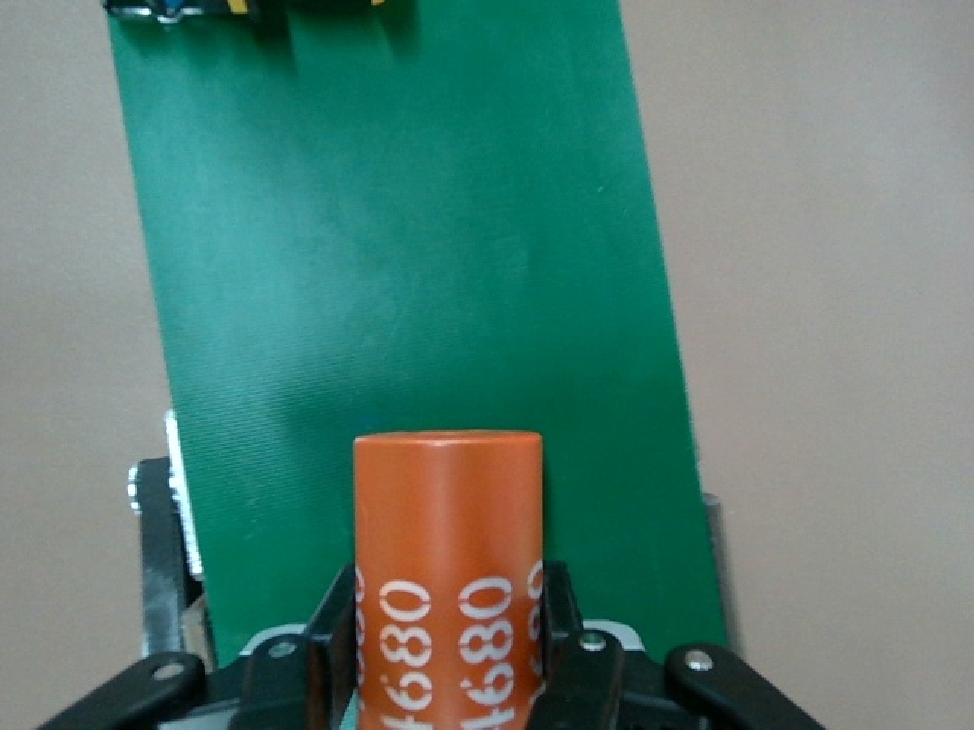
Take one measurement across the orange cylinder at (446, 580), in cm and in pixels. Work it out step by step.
Actual size ≈ 4.1 cm
Endpoints: (355, 580), (542, 580)
Apparent size = 542 - 355 = 187 px
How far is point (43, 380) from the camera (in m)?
0.220
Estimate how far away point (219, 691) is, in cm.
10.9
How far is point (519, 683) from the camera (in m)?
0.122
